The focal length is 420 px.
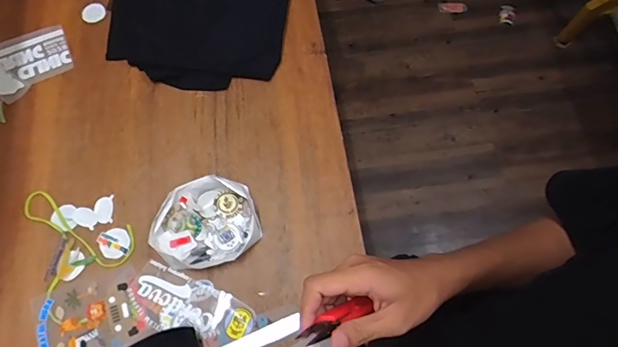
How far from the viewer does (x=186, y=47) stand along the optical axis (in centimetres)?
93.1

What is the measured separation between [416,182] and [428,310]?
1411 mm

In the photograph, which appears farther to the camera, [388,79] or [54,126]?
[388,79]

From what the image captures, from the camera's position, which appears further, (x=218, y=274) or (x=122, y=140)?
(x=122, y=140)

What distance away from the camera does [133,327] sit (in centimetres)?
77.2

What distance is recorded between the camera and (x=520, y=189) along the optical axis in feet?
5.514

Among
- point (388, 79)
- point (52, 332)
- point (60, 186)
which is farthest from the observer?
point (388, 79)

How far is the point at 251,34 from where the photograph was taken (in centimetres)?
91.8

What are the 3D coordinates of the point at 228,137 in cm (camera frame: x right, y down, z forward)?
(-17.1, -7.6, 89.9)

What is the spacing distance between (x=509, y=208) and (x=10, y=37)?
5.601 feet

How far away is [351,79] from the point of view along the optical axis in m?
1.840

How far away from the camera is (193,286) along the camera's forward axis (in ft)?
2.604

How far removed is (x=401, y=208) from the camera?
1.648m

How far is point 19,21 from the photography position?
101.5 centimetres

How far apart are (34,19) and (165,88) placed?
396 millimetres

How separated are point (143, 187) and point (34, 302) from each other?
0.931ft

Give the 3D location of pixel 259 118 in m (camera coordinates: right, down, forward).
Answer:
(-0.108, -0.119, 0.916)

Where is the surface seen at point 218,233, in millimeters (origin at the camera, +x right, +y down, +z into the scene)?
(-176, 116, 816)

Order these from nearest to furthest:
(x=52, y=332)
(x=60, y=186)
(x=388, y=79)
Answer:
1. (x=52, y=332)
2. (x=60, y=186)
3. (x=388, y=79)

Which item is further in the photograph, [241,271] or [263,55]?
[263,55]

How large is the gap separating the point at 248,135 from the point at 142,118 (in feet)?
0.777

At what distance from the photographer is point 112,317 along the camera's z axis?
776mm

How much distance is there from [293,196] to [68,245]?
1.465 ft
